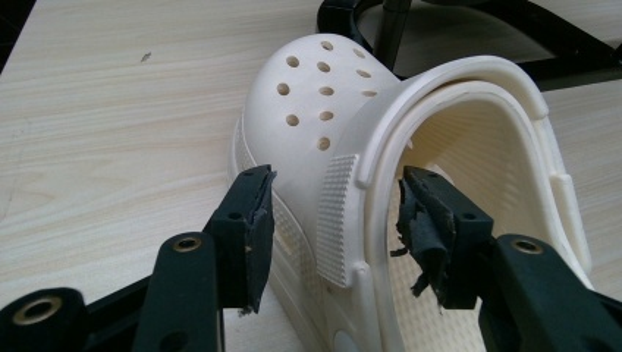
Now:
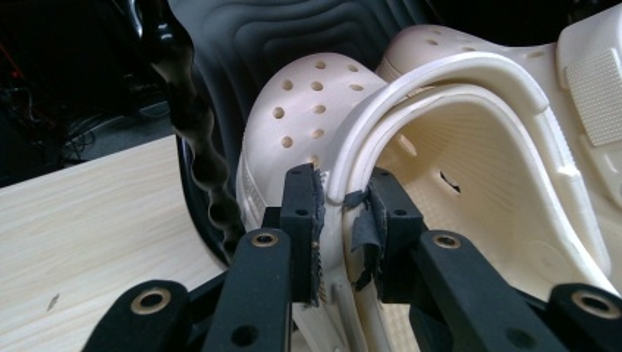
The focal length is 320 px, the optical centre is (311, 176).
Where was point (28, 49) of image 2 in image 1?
out of view
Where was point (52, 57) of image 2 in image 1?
out of view
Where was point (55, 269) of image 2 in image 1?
[144, 36]
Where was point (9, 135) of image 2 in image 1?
out of view
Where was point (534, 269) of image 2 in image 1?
out of view
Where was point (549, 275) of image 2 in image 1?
out of view
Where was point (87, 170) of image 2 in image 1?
out of view
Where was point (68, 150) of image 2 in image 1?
hidden
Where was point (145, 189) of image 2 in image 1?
out of view
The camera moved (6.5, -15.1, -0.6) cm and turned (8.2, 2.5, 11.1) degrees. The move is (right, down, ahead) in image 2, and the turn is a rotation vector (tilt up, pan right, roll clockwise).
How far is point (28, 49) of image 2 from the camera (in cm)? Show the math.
In image 1: out of view, so can't triangulate
Depth by eye ≈ 145.2 cm
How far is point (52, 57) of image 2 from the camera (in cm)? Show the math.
In image 1: out of view, so can't triangulate
Depth by eye ≈ 147.9 cm
